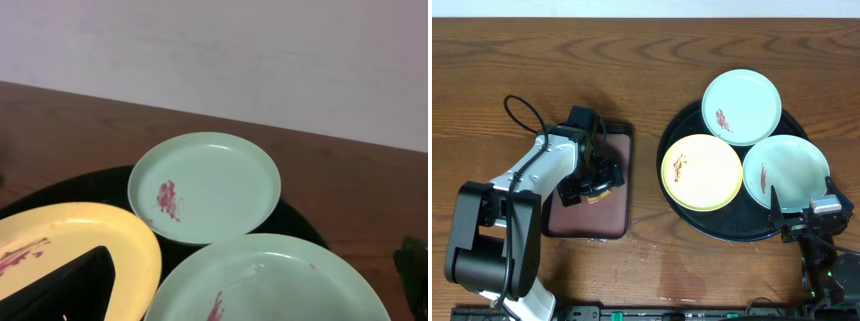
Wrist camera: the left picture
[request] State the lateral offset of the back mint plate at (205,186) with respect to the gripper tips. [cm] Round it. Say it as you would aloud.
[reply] Left: six centimetres
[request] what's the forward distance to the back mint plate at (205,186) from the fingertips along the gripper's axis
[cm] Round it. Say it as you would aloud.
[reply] Twenty-five centimetres
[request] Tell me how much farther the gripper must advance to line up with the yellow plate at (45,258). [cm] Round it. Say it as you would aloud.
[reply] Thirteen centimetres
